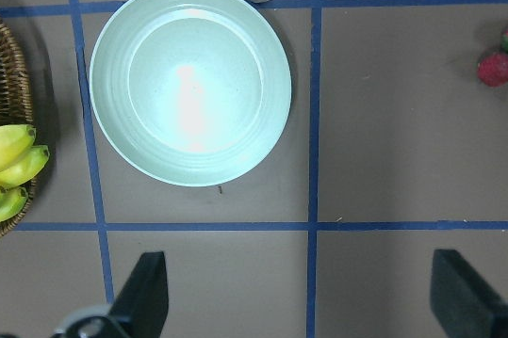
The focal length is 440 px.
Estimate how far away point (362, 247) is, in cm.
49.5
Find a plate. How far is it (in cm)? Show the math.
Location: (190, 72)
Edge pixels: (90, 84), (290, 84)
Size in pixels = 290 - 90 = 200 px
Real size ≈ 19.5 cm
Distance from the camera = focal length × real size / size in pixels = 440 × 19.5 / 200 = 42.9 cm
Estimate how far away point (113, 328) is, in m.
0.101
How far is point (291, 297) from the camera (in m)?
0.516
